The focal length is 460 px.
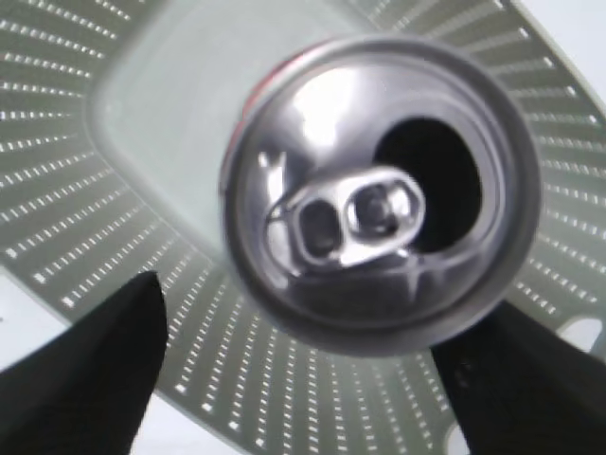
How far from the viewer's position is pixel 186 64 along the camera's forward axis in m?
0.202

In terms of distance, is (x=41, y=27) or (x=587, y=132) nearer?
(x=587, y=132)

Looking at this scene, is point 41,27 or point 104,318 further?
point 41,27

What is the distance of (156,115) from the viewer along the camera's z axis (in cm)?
20.8

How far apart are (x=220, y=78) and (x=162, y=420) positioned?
0.180m

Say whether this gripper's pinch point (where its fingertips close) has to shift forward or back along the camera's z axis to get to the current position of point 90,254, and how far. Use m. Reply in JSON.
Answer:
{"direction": "forward", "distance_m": 0.046}

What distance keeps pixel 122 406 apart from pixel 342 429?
11.3 centimetres

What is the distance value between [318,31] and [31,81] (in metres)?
0.113

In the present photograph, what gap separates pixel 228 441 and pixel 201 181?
0.367 feet

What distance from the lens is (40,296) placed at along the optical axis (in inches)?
5.35

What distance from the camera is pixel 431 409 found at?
17.7cm

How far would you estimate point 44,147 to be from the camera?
0.182 m

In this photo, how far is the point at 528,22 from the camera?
120mm

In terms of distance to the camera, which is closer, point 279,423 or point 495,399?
point 495,399

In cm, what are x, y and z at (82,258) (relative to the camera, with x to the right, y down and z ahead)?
(-7.7, 1.7, 16.2)

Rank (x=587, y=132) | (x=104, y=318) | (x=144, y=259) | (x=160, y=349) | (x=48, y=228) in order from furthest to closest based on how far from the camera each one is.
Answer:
(x=144, y=259)
(x=48, y=228)
(x=587, y=132)
(x=160, y=349)
(x=104, y=318)

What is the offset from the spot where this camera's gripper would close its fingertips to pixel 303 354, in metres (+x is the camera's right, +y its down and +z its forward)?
(0.000, 0.042, 0.097)

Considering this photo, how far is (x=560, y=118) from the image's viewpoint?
0.474ft

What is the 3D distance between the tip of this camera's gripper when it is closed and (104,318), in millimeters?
48

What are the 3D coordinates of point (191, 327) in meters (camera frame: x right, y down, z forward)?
(-0.043, 0.045, 0.177)

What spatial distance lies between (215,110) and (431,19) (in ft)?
0.319

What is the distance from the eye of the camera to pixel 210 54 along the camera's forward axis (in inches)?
7.89

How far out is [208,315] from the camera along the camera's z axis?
0.190 meters

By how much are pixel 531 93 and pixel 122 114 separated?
165 millimetres

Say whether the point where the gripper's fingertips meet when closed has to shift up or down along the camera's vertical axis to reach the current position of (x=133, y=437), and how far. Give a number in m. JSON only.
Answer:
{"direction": "down", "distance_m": 0.023}

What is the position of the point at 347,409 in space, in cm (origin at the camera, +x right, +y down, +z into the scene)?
(1.7, 8.3, 19.5)

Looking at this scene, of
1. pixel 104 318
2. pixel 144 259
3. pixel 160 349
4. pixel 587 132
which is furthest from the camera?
pixel 144 259
